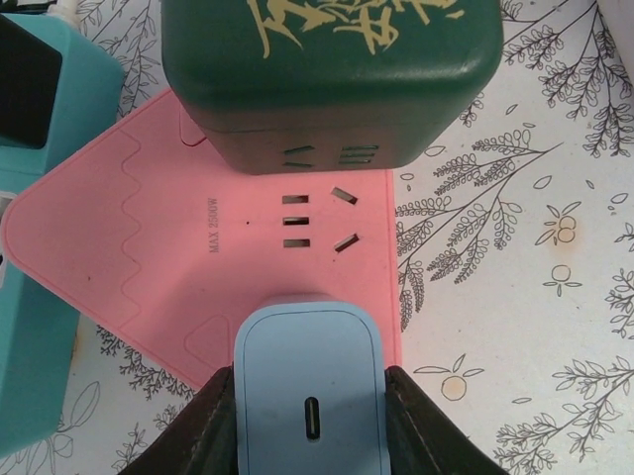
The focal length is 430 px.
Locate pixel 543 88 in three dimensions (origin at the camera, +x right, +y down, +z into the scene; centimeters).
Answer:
(7.7, -5.1, 14.8)

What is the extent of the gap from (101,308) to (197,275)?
29 millimetres

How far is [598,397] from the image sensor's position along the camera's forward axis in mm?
138

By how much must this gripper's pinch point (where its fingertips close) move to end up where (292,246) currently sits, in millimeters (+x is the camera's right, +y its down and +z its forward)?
(-6, -31, 28)

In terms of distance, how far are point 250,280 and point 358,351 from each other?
50 millimetres

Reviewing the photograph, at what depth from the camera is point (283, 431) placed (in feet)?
0.258

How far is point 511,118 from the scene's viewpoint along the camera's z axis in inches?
5.86

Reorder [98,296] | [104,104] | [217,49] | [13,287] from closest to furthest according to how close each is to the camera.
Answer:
[217,49] < [98,296] < [13,287] < [104,104]

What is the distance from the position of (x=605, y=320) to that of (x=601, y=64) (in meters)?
0.085

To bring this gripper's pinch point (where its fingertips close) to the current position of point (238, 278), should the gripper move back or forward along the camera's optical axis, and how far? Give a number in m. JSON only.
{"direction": "forward", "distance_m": 0.027}

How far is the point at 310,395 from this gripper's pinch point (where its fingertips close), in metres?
0.016

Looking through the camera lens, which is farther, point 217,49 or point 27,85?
point 27,85

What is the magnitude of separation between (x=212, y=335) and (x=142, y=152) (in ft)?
0.186

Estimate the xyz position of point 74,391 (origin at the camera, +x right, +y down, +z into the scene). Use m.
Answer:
(-0.097, 0.061, 0.167)

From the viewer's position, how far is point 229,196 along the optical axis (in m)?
0.123

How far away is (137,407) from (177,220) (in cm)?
8.6

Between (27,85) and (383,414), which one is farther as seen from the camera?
(27,85)

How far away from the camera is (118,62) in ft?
0.555

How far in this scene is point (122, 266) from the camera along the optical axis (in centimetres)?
12.1

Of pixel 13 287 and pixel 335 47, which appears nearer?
pixel 335 47

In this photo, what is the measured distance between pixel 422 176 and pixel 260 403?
102 mm

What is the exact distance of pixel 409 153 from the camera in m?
0.106

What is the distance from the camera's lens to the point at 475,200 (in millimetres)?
149

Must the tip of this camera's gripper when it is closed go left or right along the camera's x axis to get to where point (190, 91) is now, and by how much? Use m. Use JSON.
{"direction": "left", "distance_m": 0.019}

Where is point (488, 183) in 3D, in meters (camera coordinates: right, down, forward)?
(0.059, -0.018, 0.148)

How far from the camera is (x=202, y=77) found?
2.65 inches

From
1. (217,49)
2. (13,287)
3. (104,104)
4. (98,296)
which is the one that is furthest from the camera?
(104,104)
